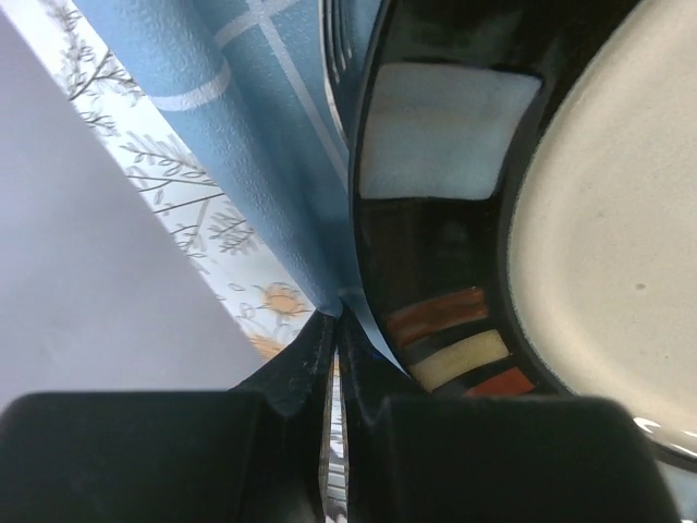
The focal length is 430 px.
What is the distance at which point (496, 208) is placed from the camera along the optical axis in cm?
10.7

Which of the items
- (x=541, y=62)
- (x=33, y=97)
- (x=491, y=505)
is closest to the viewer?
(x=491, y=505)

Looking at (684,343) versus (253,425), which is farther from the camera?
(684,343)

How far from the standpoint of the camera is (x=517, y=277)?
11.7 centimetres

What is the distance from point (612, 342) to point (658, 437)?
36 mm

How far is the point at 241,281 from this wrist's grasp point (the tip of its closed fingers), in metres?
0.045

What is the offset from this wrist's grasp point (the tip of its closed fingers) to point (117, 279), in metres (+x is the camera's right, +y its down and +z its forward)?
(-0.095, -0.012, 0.035)

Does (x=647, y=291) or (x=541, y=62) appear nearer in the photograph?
(x=541, y=62)

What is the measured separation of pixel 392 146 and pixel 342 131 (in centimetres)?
1.4

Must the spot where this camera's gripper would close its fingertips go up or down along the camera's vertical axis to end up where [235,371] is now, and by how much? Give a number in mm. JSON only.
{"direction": "down", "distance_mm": 38}

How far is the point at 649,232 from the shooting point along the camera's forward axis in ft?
0.324

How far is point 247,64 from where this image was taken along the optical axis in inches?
3.77

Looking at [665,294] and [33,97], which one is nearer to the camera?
[665,294]

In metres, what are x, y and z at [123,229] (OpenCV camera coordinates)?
(-0.087, -0.014, 0.170)

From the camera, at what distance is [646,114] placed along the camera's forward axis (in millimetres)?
84

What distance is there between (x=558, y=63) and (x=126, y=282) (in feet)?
0.583

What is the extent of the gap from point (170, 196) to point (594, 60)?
128mm

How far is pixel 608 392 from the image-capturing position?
127 millimetres

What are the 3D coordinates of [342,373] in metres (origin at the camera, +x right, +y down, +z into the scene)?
(0.001, 0.022, 0.088)

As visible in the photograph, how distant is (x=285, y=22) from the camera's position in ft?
0.292

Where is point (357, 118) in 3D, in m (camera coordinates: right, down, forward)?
(0.004, -0.033, 0.094)

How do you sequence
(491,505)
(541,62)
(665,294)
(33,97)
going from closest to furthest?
(491,505), (541,62), (665,294), (33,97)

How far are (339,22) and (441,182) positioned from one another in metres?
0.041

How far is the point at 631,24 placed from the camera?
0.077 meters

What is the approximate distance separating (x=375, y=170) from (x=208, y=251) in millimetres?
88

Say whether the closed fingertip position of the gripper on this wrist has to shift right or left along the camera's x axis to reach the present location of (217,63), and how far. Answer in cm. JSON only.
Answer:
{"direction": "left", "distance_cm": 2.6}

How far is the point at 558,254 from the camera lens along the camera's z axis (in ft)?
0.358
